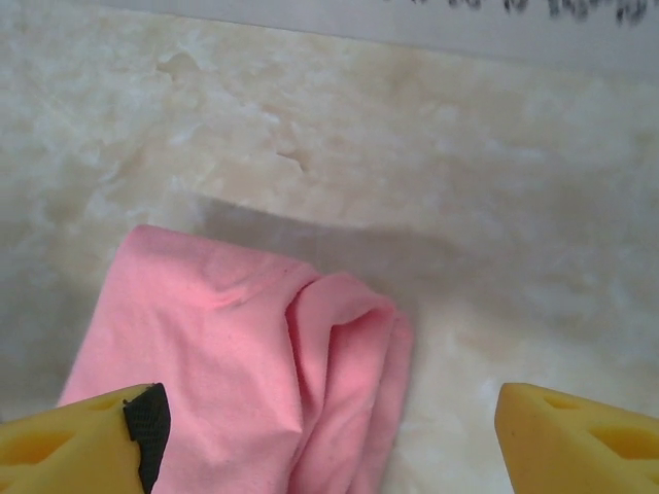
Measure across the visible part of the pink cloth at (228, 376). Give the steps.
Actual size ≈ 16.2 cm
Edge pixels: (84, 344), (399, 415)
Size in pixels = √((399 - 84)² + (415 - 344)²) = 323 px
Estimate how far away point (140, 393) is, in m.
0.084
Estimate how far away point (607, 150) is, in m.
0.232
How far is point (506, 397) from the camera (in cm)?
8.9
